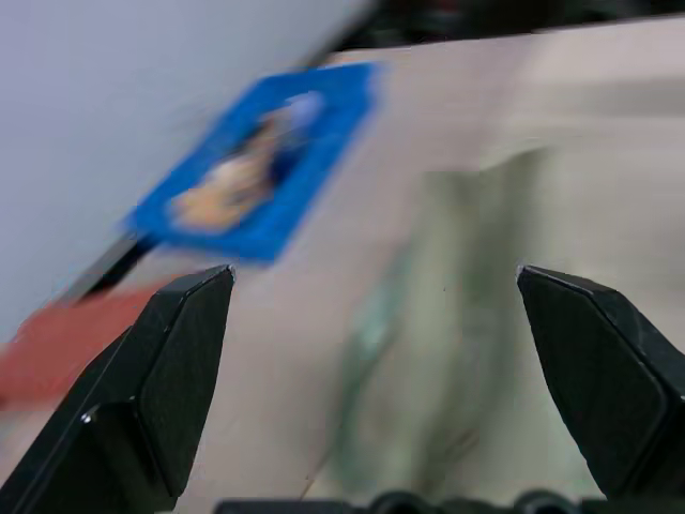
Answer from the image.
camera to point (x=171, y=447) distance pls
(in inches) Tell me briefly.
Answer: The camera is separated from point (x=171, y=447) by 2.7 in.
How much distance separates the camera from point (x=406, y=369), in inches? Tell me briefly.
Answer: The camera sees point (x=406, y=369) at a depth of 13.1 in.
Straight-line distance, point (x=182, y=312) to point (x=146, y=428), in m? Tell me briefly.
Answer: As the crow flies, point (x=182, y=312) to point (x=146, y=428) is 0.020 m.
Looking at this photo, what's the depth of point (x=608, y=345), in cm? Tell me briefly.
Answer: In camera coordinates, point (x=608, y=345) has a depth of 7.0 cm.
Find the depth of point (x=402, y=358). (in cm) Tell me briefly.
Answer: Looking through the camera, point (x=402, y=358) is about 34.1 cm away.
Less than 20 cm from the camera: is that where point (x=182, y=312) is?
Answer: yes
